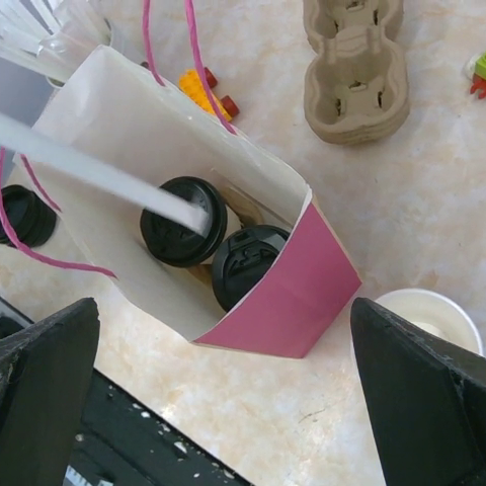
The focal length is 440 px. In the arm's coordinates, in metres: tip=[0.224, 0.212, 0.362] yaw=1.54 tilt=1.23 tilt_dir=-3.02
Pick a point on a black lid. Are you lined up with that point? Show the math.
Black lid: pixel (246, 255)
Going straight down, the gripper lands at: (361, 365)
Offset right in the picture ≈ -0.074 m
Offset up in the picture ≈ 0.088 m
Picture right, in the arm's axes = (cos(yaw), sin(yaw)) = (cos(1.54), sin(1.54)) = (0.031, 1.000)
Picture up, in the arm's axes = (-sin(yaw), cos(yaw)) = (-1.000, 0.031)
Move = offset right × picture right + offset up × picture up = -0.074 × (0.031, 1.000) + 0.088 × (-1.000, 0.031) = (-0.090, -0.071) m
Goal = tip + move = (0.224, 0.212) + (-0.090, -0.071) = (0.134, 0.141) m
Length of the move = √((-0.090)² + (-0.071)²) = 0.115 m
Lined up (within 0.02 m)? 0.115 ≥ 0.02, so no
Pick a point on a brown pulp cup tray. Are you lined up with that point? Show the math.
Brown pulp cup tray: pixel (356, 81)
Going straight down, the gripper lands at: (361, 365)
Offset right in the picture ≈ 0.029 m
Offset up in the picture ≈ 0.308 m
Picture right, in the arm's axes = (cos(yaw), sin(yaw)) = (cos(1.54), sin(1.54)) = (0.031, 1.000)
Picture up, in the arm's axes = (-sin(yaw), cos(yaw)) = (-1.000, 0.031)
Move = offset right × picture right + offset up × picture up = 0.029 × (0.031, 1.000) + 0.308 × (-1.000, 0.031) = (-0.307, 0.039) m
Goal = tip + move = (0.224, 0.212) + (-0.307, 0.039) = (-0.083, 0.251) m
Length of the move = √((-0.307)² + 0.039²) = 0.309 m
Lined up (within 0.02 m)? 0.309 ≥ 0.02, so no
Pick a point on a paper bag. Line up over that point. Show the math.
Paper bag: pixel (130, 120)
Going straight down, the gripper lands at: (361, 365)
Offset right in the picture ≈ -0.149 m
Offset up in the picture ≈ 0.195 m
Picture right, in the arm's axes = (cos(yaw), sin(yaw)) = (cos(1.54), sin(1.54)) = (0.031, 1.000)
Picture up, in the arm's axes = (-sin(yaw), cos(yaw)) = (-1.000, 0.031)
Move = offset right × picture right + offset up × picture up = -0.149 × (0.031, 1.000) + 0.195 × (-1.000, 0.031) = (-0.200, -0.143) m
Goal = tip + move = (0.224, 0.212) + (-0.200, -0.143) = (0.024, 0.069) m
Length of the move = √((-0.200)² + (-0.143)²) = 0.246 m
Lined up before moving (within 0.02 m)? 0.246 ≥ 0.02, so no
